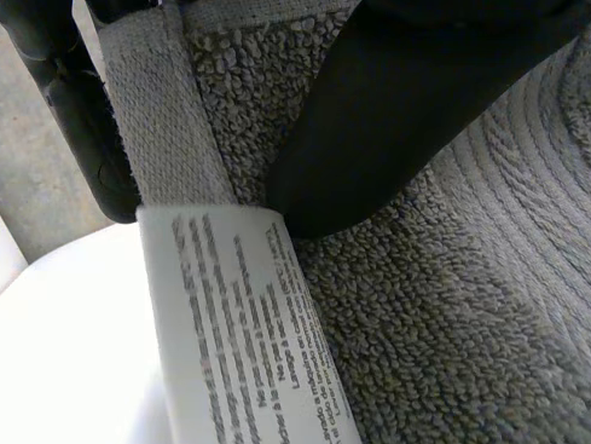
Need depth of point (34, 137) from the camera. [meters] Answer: 0.510 m, roughly.
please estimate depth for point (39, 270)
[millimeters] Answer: It's 482 mm away.
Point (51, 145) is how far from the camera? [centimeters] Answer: Approximately 51.6 cm.
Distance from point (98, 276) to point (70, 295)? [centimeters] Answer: I'd say 2.7 cm.
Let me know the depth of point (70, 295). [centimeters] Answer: Maybe 36.2 cm.
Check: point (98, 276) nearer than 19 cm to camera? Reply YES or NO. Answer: NO
